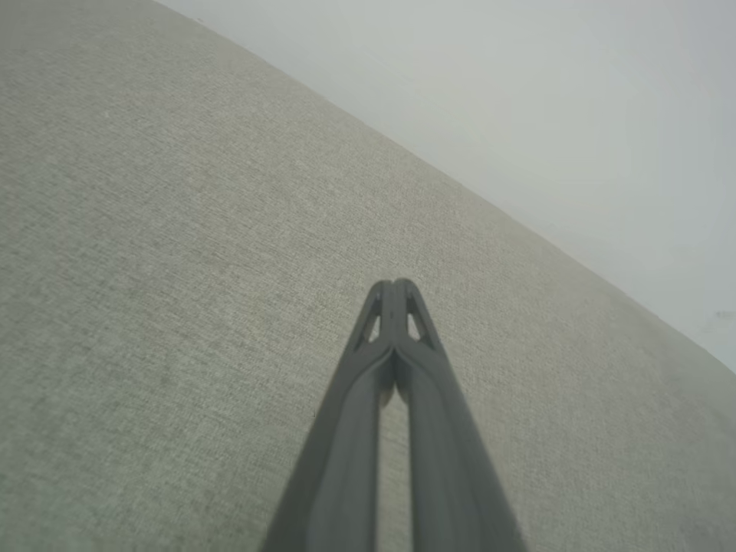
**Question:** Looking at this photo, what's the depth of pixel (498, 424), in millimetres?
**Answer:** 226 millimetres

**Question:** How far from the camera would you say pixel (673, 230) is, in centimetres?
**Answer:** 61.2 centimetres

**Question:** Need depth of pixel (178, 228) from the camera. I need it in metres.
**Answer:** 0.214 metres

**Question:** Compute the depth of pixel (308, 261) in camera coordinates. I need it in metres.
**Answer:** 0.239 metres

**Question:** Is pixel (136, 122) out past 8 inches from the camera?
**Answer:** yes

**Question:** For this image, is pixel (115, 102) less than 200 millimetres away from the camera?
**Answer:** no

